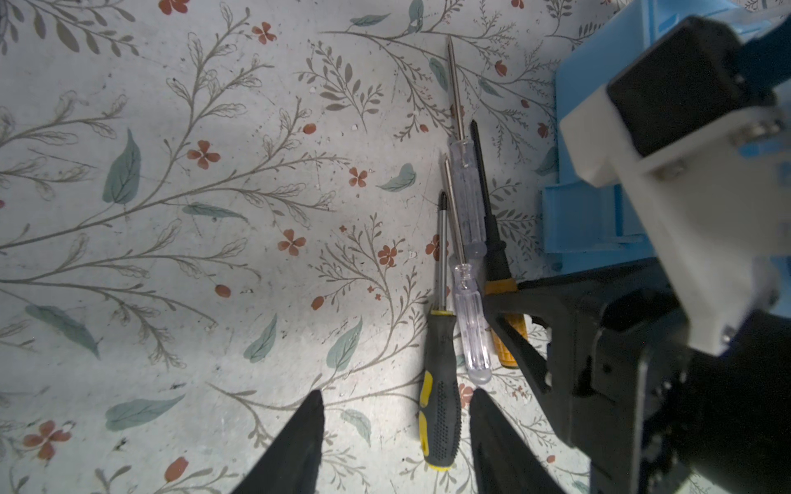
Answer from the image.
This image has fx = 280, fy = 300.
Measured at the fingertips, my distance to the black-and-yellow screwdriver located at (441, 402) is eight centimetres.
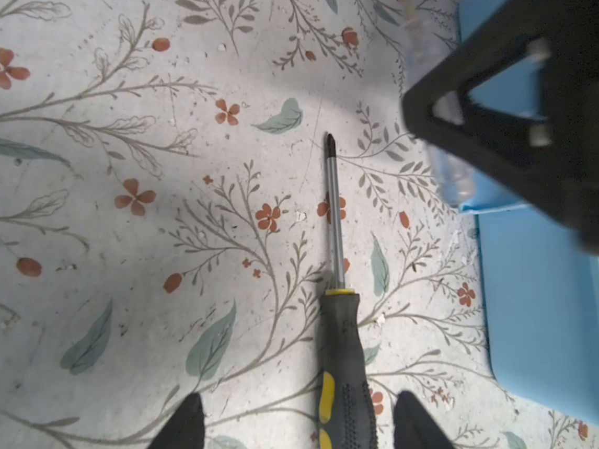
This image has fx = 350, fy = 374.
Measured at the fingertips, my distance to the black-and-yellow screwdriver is seven centimetres.
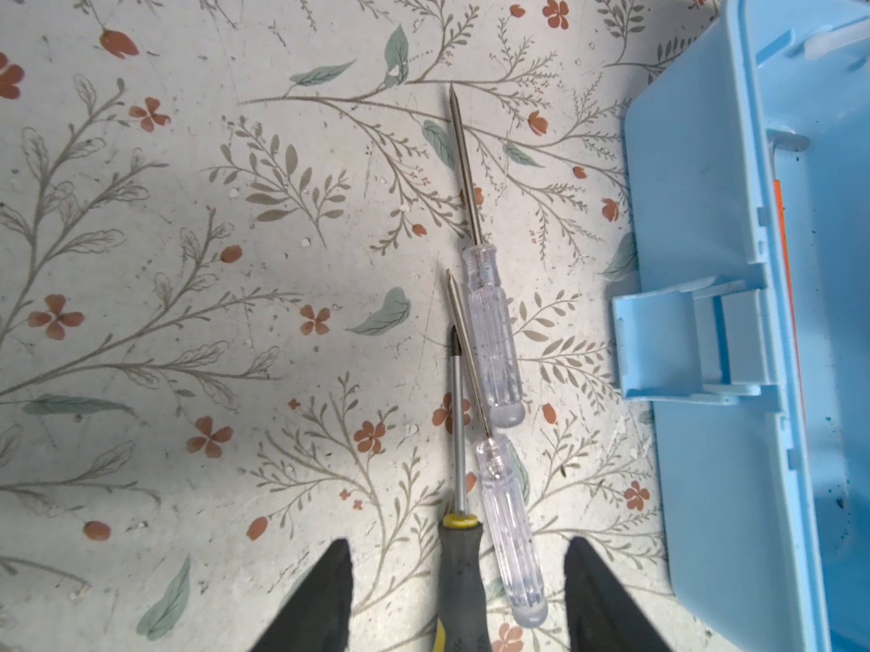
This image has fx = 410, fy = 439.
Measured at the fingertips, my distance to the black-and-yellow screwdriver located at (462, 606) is eight centimetres.
